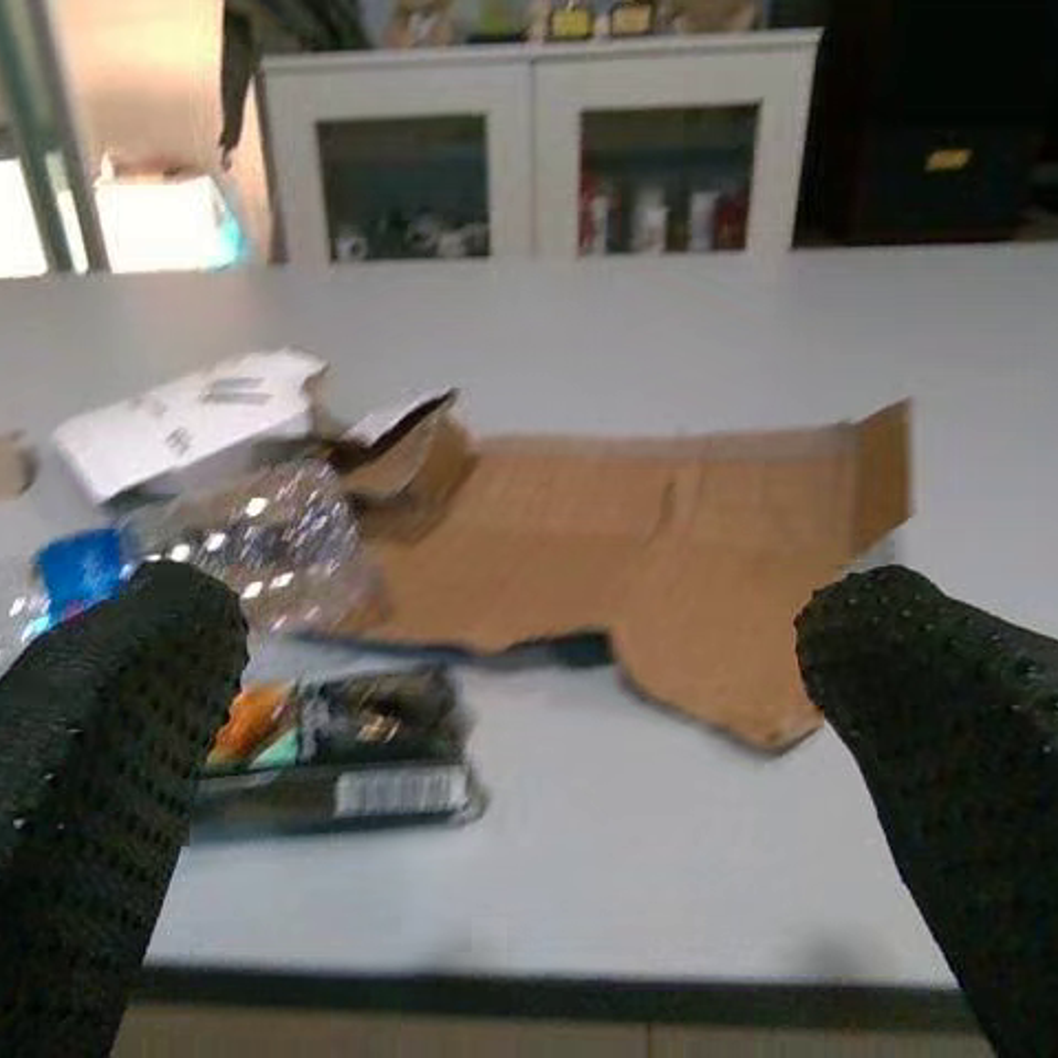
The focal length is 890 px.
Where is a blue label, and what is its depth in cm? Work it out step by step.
Position in the image: (82, 567)
Endpoints: (46, 583), (125, 565)
Apparent size = √((125 - 46)² + (583 - 565)²) = 81 px
True size ≈ 2.1 cm
Distance from the camera = focal length · true size / apparent size = 890 · 2.1 / 81 = 23.1 cm
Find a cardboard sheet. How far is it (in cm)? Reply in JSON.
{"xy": [684, 549], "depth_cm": 30.6}
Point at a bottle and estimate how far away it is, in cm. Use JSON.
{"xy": [278, 538], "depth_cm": 25.5}
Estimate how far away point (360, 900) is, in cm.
19.5
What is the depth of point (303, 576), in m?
0.254
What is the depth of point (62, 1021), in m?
0.063
